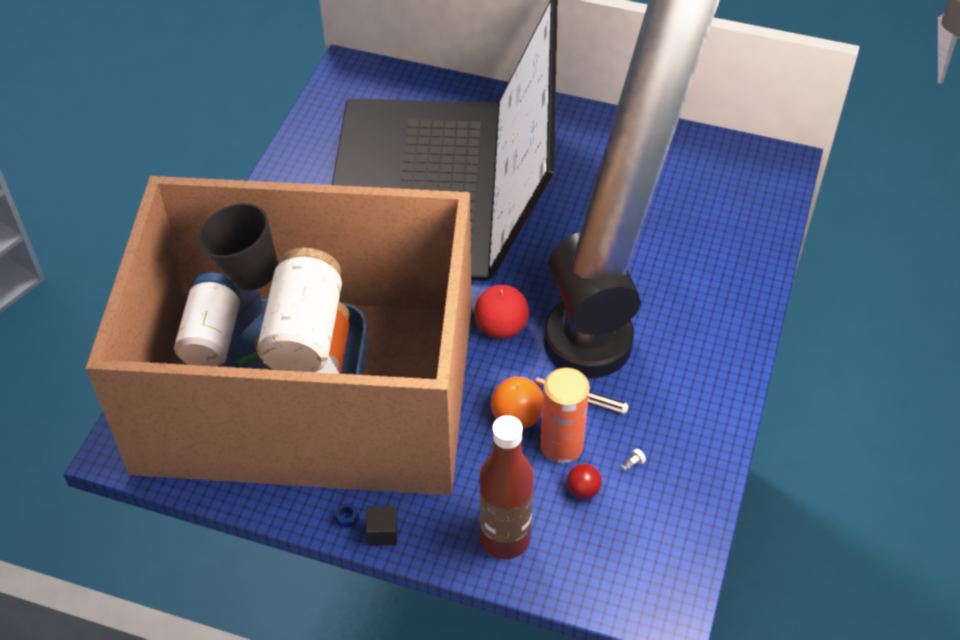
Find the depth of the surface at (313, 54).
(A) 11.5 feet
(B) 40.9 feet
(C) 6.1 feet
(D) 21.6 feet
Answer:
A
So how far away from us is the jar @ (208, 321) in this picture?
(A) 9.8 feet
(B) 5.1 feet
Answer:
B
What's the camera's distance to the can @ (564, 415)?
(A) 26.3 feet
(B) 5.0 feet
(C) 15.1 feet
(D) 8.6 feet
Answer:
B
